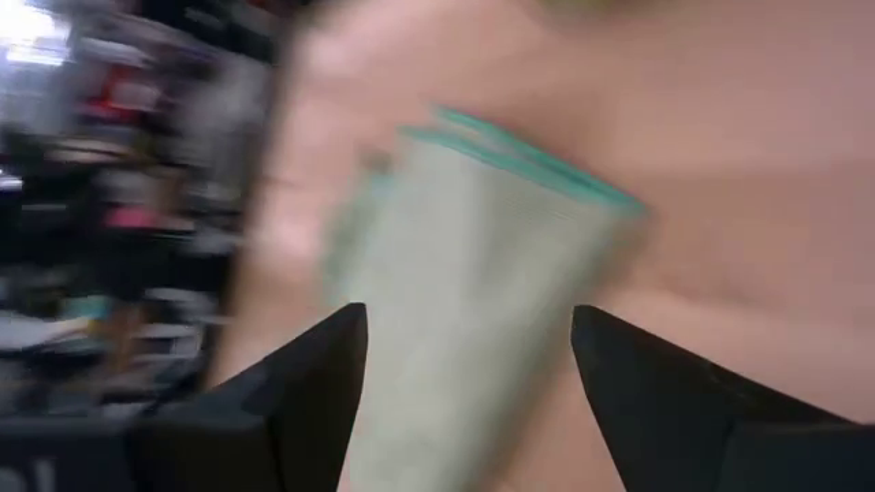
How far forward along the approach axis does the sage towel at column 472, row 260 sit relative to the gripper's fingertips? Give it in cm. 11.9
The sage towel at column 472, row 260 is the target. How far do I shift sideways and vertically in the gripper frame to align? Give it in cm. 0.7 right and 3.4 down
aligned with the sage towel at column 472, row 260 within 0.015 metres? No
